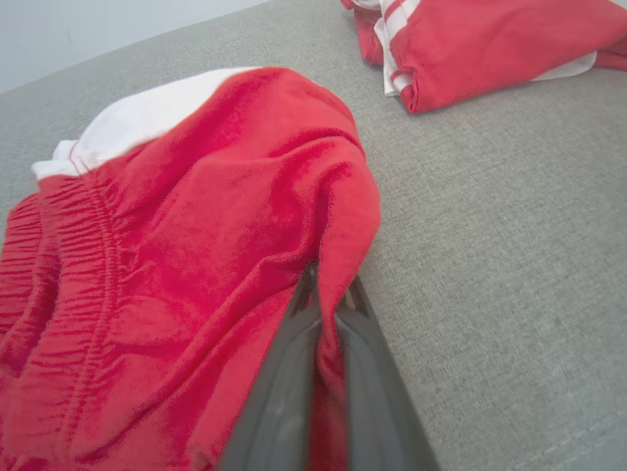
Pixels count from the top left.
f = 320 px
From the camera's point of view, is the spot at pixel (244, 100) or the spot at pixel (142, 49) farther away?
the spot at pixel (142, 49)
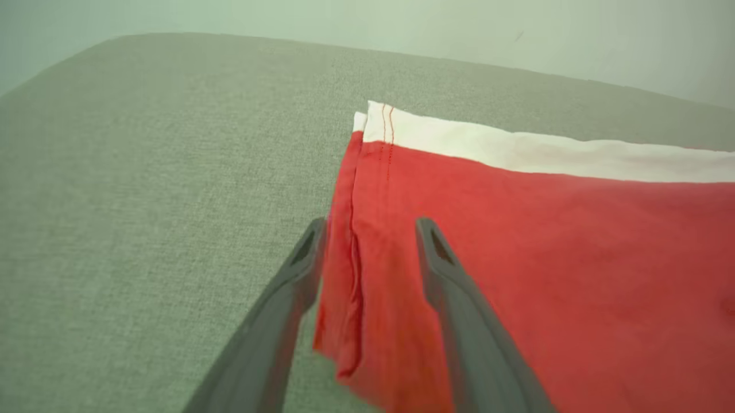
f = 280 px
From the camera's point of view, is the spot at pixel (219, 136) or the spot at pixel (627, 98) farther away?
the spot at pixel (627, 98)
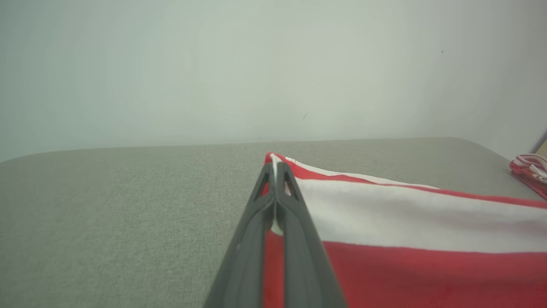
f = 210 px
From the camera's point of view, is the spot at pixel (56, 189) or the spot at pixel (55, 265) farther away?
the spot at pixel (56, 189)
